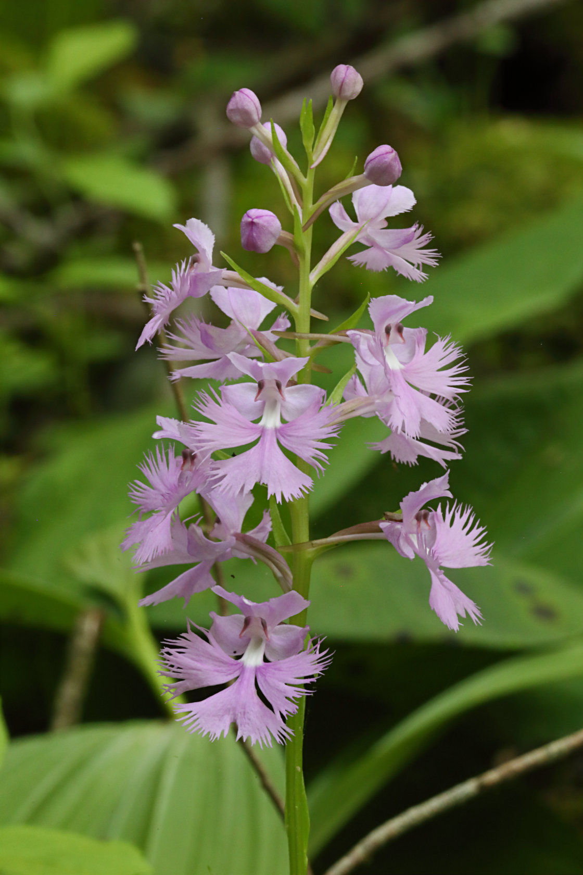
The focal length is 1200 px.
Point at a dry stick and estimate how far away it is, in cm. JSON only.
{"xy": [206, 508], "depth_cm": 26.7}
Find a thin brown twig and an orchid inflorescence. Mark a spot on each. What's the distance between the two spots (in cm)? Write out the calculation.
Thin brown twig: at (77, 670), depth ≈ 37.5 cm
Orchid inflorescence: at (291, 427), depth ≈ 21.9 cm
Offset across the image ≈ 10.0 cm
Depth offset = 37.5 − 21.9 = 15.6 cm
Distance = √(offset across the image² + depth offset²) = √(10.0² + 15.6²) = 18.5 cm
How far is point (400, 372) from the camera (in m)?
0.227
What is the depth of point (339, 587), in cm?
36.0
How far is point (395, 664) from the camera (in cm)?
37.0
